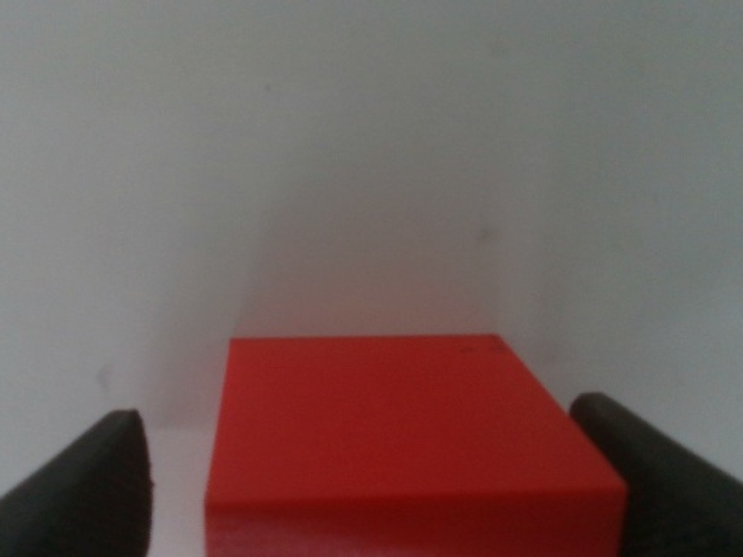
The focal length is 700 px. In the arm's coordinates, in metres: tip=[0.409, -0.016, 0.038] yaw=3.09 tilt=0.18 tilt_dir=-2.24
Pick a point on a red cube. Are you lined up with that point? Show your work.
Red cube: pixel (407, 441)
Spot straight below the gripper: (356, 399)
Error right in the image: about 0.002 m
Error up in the image: about 0.011 m, ignoring height (the point only appears below the landing spot because of the viewpoint)
Image right, in the arm's axes = (cos(yaw), sin(yaw)) = (cos(3.09), sin(3.09)) = (-0.999, 0.052)
Image up, in the arm's axes = (-sin(yaw), cos(yaw)) = (-0.052, -0.999)
Move = error right * image right + error up * image up = 0.002 * (-0.999, 0.052) + 0.011 * (-0.052, -0.999) = (-0.003, -0.011) m
Goal = tip + move = (0.409, -0.016) + (-0.003, -0.011) = (0.406, -0.027) m
Distance to move = sqrt((-0.003)^2 + (-0.011)^2) = 0.011 m
Lined up (within 0.02 m)? 0.011 < 0.02, so yes
